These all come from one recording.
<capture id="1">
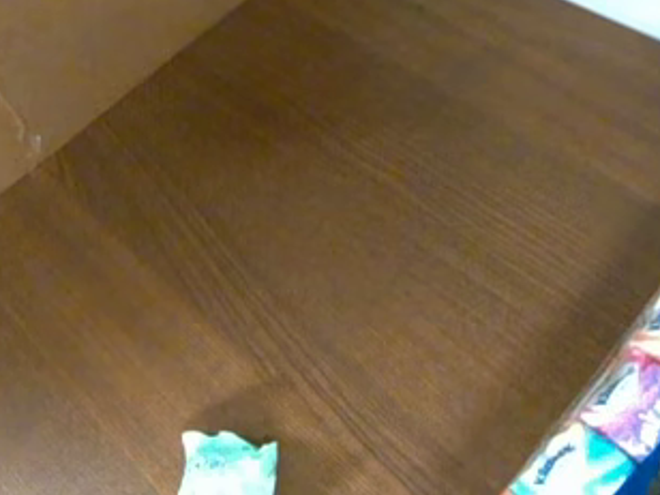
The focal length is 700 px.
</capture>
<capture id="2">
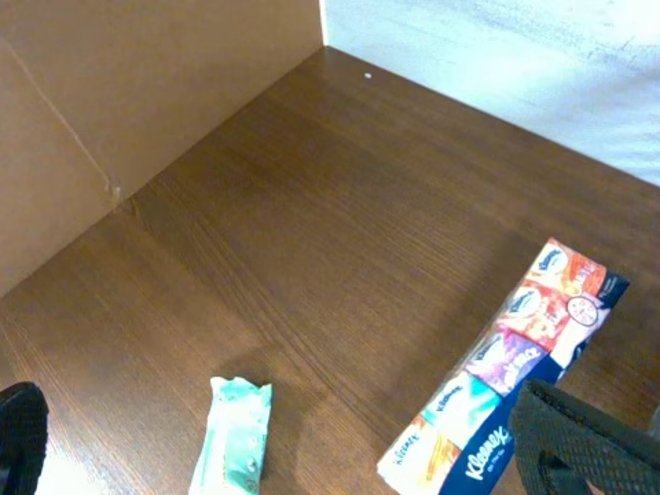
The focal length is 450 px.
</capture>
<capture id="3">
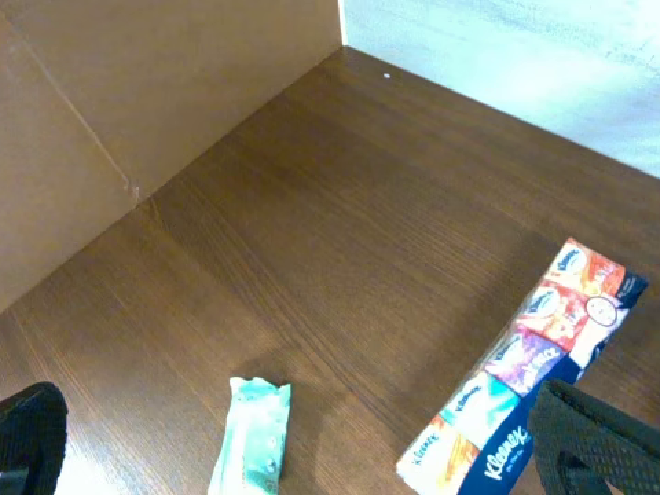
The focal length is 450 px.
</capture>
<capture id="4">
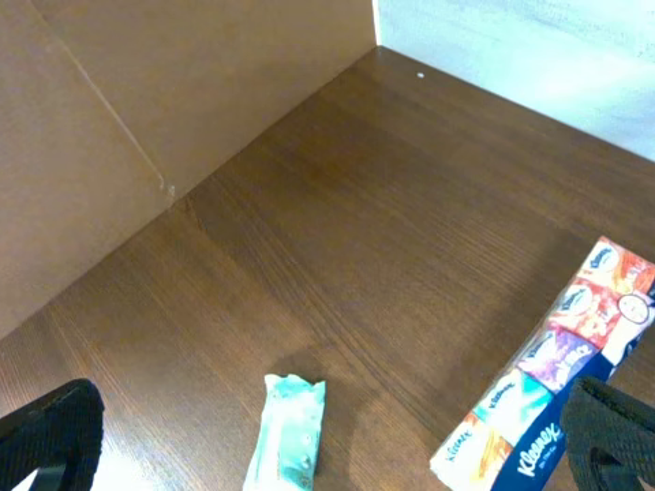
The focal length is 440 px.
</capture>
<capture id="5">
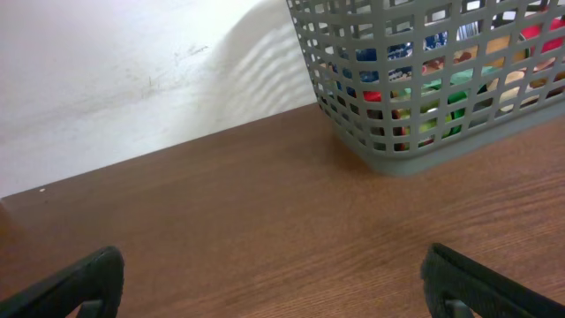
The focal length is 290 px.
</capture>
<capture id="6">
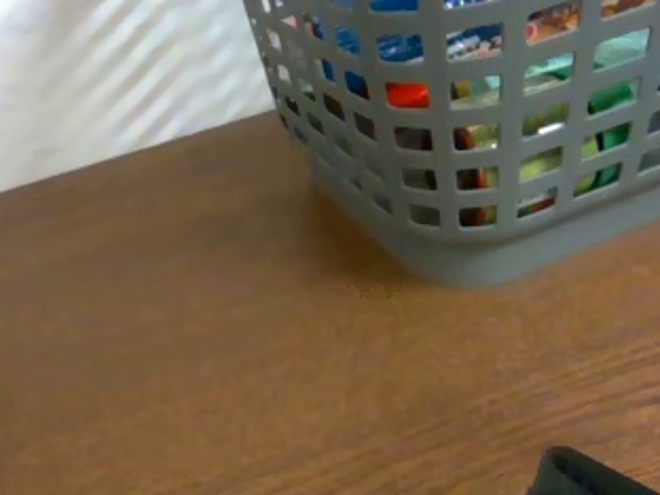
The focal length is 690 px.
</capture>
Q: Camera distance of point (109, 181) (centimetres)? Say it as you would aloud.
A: Fifty-six centimetres.
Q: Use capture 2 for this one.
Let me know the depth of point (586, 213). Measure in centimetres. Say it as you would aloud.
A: Fifty-two centimetres.
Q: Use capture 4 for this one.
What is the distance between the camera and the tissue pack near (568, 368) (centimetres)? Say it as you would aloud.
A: Thirty-five centimetres.
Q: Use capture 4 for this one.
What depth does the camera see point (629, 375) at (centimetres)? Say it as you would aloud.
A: Thirty-nine centimetres.
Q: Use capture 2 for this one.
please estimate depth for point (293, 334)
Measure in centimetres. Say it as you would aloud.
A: Forty-seven centimetres.
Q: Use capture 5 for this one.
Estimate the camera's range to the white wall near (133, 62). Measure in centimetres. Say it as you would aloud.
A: Fifty-three centimetres.
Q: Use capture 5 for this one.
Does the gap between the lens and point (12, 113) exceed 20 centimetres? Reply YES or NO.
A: YES.
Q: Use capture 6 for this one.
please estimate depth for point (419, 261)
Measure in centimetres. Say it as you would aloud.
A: Thirty-nine centimetres.
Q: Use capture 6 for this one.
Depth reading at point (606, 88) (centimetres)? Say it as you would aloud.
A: Thirty-three centimetres.
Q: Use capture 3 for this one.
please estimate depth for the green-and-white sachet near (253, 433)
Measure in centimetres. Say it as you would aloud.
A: Thirty-eight centimetres.
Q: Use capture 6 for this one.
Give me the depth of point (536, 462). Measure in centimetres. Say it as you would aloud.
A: Thirty centimetres.
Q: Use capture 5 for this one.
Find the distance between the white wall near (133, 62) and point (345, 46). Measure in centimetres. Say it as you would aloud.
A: Forty-two centimetres.
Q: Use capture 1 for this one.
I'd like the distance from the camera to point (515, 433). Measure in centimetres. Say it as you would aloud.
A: Forty-three centimetres.
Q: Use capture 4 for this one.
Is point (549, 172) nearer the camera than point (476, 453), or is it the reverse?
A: Point (476, 453).
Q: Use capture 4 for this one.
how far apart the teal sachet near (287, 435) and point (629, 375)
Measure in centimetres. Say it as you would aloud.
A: Thirty-two centimetres.
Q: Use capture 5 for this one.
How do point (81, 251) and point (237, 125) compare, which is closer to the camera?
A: Point (81, 251).
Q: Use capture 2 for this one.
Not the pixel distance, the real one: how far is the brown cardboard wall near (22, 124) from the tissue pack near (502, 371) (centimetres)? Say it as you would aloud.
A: Fifty-two centimetres.
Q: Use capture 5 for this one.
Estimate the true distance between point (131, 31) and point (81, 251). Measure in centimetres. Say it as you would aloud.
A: Thirty-seven centimetres.
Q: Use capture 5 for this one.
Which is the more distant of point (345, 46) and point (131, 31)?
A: Point (131, 31).
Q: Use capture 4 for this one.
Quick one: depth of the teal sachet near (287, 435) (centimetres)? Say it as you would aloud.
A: Thirty-nine centimetres.
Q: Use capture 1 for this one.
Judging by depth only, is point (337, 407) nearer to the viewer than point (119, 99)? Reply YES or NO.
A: YES.
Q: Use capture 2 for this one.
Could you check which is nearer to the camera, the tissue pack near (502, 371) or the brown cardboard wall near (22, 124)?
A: The tissue pack.
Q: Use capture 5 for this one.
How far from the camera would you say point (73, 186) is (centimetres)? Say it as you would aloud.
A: Fifty-eight centimetres.
